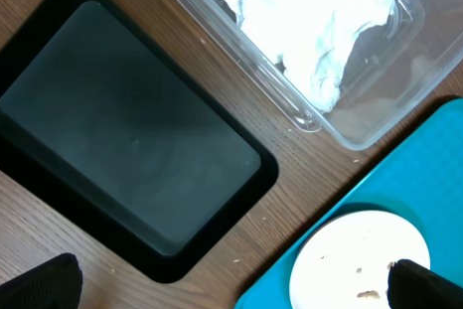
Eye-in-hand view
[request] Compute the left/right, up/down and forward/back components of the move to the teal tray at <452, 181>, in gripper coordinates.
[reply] 27.9 centimeters right, 13.7 centimeters down, 29.1 centimeters forward
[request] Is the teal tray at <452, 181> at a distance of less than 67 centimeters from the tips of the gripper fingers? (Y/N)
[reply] Y
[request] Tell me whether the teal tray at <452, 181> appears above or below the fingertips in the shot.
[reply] above
